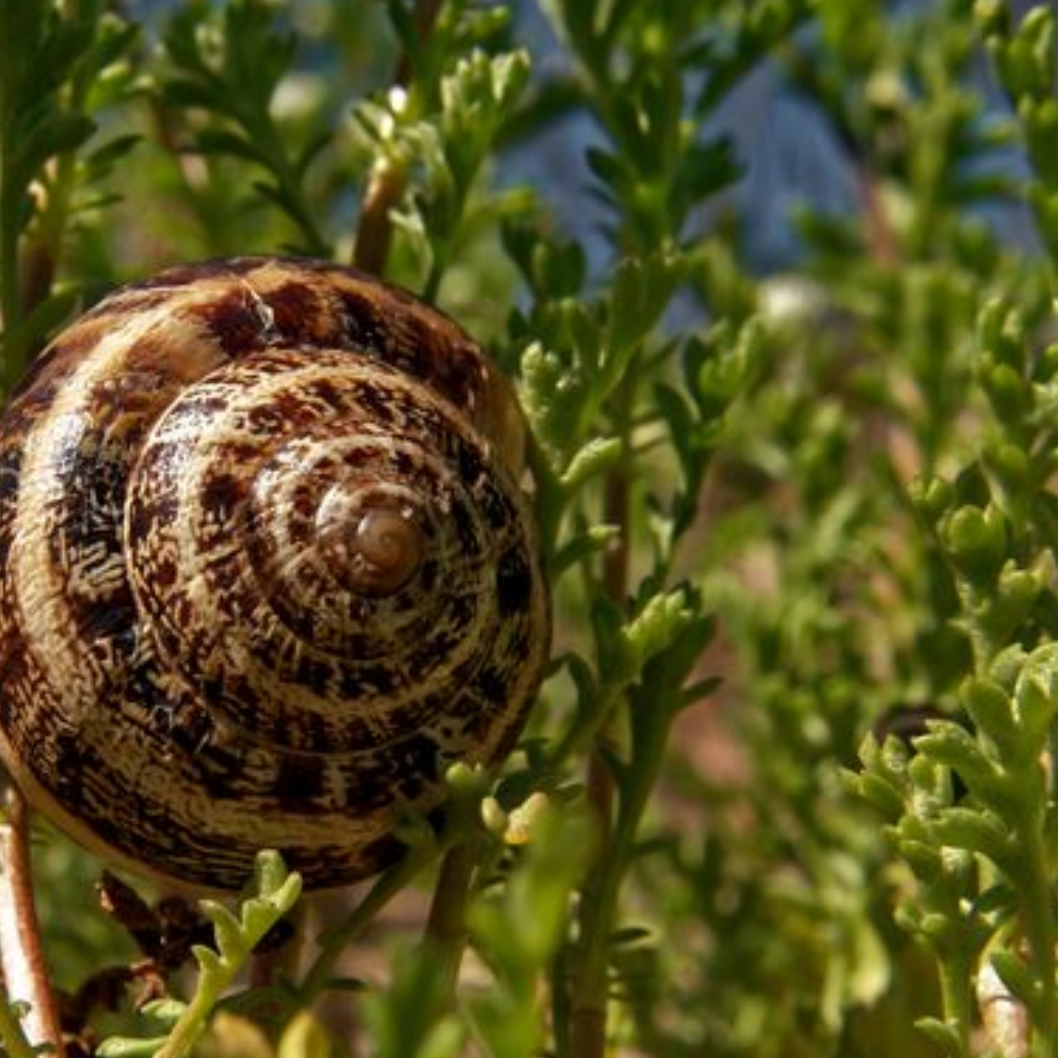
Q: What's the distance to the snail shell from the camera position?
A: Somewhere near 12.8 centimetres.
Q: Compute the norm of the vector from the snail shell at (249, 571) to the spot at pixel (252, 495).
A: 0.3 centimetres or so.
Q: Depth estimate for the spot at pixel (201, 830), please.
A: Approximately 12.9 centimetres.
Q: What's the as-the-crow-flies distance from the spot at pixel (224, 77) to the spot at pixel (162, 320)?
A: Somewhere around 2.5 centimetres.
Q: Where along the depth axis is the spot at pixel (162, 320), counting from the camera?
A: That's 13.4 centimetres.
